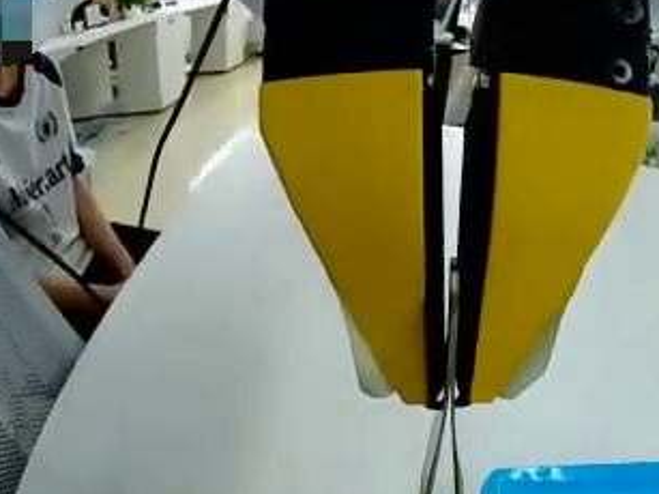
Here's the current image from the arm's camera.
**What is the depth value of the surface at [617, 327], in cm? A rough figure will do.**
Approximately 30 centimeters

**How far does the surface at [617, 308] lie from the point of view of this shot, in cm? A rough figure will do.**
Approximately 32 centimeters

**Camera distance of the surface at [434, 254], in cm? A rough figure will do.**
Approximately 6 centimeters

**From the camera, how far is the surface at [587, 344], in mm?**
Approximately 286 millimeters

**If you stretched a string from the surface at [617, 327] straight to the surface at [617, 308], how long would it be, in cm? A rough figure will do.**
Approximately 3 centimeters

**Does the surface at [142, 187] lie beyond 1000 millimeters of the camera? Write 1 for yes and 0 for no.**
1

